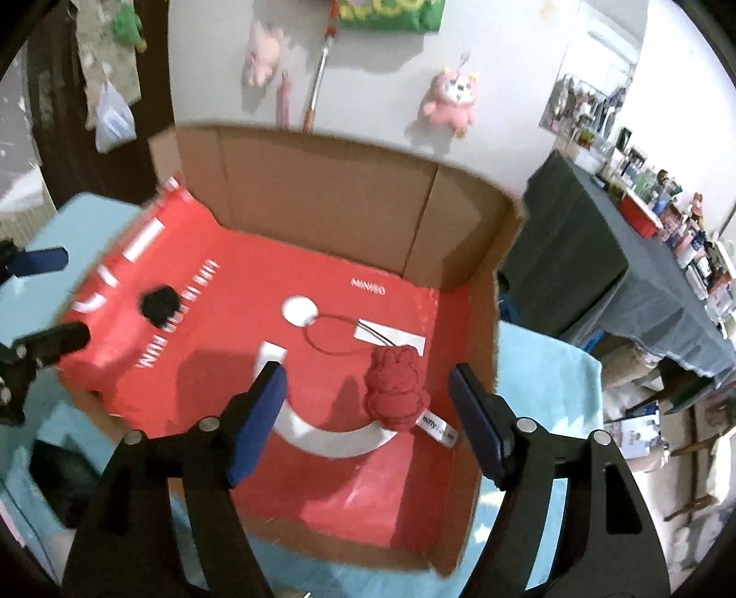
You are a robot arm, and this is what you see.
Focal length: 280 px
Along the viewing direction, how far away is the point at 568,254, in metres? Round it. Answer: About 0.62 metres.
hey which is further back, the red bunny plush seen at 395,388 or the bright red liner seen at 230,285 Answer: The bright red liner sits farther back.
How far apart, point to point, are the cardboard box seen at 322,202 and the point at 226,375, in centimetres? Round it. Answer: The distance is about 18 centimetres.
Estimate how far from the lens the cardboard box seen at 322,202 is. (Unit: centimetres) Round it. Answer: Roughly 26 centimetres.
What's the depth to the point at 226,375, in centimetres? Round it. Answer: Somewhere near 21 centimetres.
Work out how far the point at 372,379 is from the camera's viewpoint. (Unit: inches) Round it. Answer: Depth: 9 inches.
